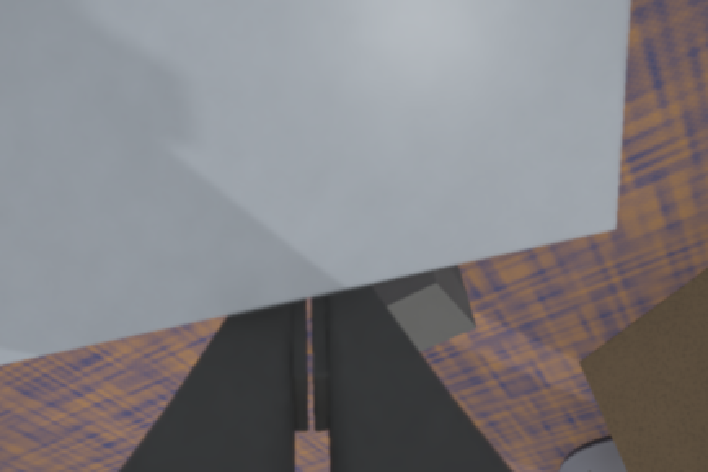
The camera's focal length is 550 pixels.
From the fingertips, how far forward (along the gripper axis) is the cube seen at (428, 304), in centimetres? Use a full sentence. The approach depth from the fingertips to the cube seen at (428, 304) is about 4.5 centimetres.
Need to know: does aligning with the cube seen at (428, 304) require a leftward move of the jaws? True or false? false
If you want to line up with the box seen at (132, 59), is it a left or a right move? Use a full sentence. The side of the gripper that the box seen at (132, 59) is on is the left.
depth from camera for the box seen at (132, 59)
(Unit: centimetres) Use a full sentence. From the look of it, the box seen at (132, 59) is 5.5 centimetres from the camera.
